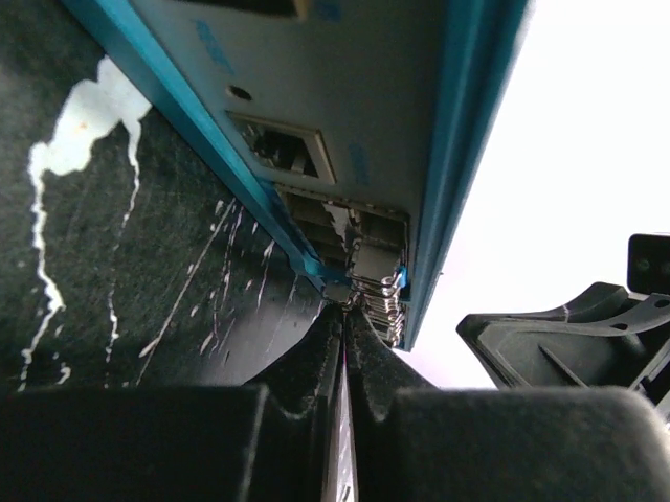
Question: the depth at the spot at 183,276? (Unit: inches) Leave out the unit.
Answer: 3.2

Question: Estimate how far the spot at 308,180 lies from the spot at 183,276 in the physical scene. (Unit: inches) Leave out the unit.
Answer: 1.1

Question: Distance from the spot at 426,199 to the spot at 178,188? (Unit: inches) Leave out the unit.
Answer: 1.5

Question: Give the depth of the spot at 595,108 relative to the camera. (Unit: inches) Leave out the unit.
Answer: 27.1

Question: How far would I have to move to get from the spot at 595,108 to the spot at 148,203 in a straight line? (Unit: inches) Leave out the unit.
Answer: 31.0

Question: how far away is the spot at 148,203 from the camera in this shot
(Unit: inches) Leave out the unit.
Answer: 2.6

